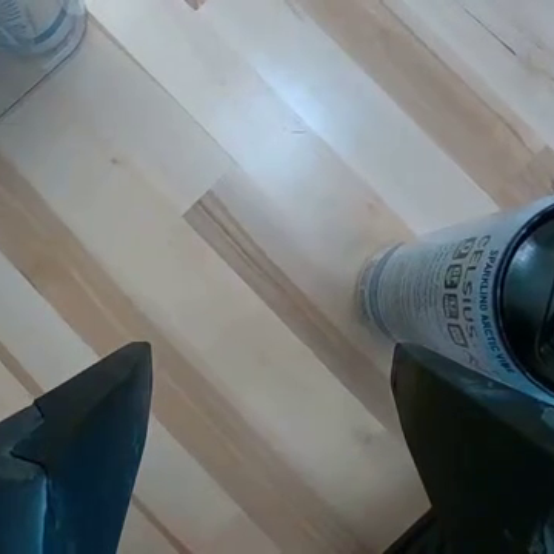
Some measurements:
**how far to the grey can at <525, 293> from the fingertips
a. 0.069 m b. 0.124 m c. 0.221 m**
a

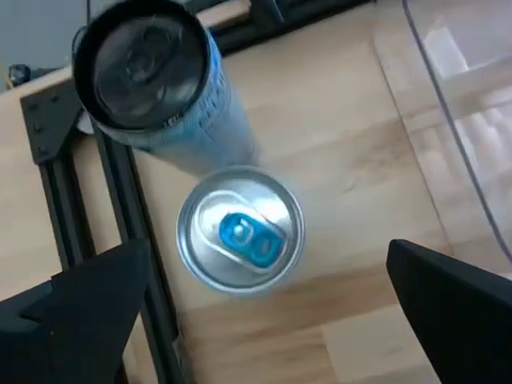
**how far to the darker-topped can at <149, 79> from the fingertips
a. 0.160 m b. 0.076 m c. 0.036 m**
b

